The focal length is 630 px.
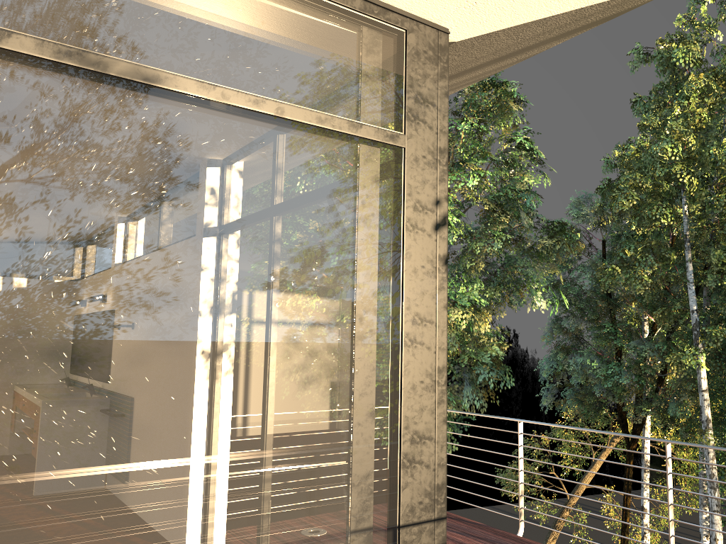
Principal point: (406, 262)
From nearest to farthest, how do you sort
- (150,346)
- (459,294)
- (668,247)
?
1. (150,346)
2. (459,294)
3. (668,247)

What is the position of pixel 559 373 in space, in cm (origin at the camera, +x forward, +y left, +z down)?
(1685, -411, 299)

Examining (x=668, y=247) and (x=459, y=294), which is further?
(x=668, y=247)

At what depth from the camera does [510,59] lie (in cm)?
294

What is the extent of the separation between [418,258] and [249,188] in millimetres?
655

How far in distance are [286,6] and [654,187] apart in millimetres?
12687

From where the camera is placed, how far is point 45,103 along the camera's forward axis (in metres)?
1.56

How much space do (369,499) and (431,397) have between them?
1.31ft

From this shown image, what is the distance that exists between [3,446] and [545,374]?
1625 centimetres

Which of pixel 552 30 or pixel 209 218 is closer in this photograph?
pixel 209 218

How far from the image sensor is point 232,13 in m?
1.89

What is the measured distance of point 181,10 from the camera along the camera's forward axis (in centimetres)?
180

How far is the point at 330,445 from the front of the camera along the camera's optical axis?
6.40 feet

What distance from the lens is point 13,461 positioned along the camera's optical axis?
4.77 feet

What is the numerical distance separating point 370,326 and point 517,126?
9.66m

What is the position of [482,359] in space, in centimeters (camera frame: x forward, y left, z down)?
(906, -109, 140)

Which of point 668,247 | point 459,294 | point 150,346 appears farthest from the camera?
point 668,247

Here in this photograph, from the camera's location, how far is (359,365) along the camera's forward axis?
2045 mm

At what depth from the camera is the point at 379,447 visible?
206 centimetres

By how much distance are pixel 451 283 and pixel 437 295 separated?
812 centimetres

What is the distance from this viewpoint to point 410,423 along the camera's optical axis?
214 centimetres

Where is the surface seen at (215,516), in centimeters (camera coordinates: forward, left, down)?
(172, 53, 70)

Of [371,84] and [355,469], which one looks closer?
[355,469]
